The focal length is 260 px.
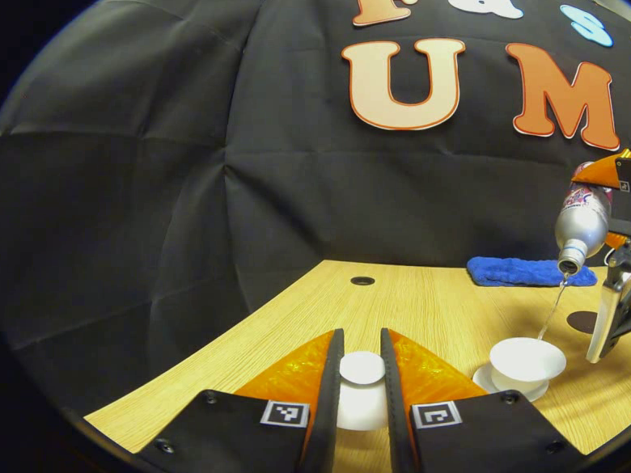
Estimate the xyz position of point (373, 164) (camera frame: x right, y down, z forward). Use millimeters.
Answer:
(144, -210, 627)

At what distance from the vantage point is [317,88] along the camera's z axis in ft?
1.980

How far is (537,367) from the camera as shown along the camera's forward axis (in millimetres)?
143

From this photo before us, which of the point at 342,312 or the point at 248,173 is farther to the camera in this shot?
the point at 248,173

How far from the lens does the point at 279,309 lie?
44.4 centimetres

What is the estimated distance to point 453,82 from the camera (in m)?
0.475

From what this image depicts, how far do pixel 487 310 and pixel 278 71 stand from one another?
85.8cm

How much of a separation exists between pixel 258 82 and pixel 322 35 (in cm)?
25.4

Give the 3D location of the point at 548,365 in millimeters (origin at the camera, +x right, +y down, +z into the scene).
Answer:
(208, 146, 138)

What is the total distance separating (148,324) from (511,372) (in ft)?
2.058

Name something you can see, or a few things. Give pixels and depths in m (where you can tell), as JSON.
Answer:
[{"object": "coaster", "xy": [582, 322]}, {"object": "wooden table", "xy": [421, 302], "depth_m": 0.462}, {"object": "bottle", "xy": [580, 217]}, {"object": "open white teacup", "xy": [526, 360], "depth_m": 0.162}, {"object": "white teacup lid", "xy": [361, 369], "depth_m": 0.104}, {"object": "blue folded cloth", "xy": [530, 272], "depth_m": 0.452}]

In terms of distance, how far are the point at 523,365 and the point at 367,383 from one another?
19.3 centimetres

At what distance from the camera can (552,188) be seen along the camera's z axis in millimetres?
446

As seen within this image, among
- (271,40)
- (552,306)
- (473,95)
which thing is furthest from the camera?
(271,40)

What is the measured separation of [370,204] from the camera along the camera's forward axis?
2.170 ft

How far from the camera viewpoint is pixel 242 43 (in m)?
0.573

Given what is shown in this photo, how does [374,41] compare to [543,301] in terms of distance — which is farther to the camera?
[374,41]

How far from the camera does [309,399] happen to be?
0.082m
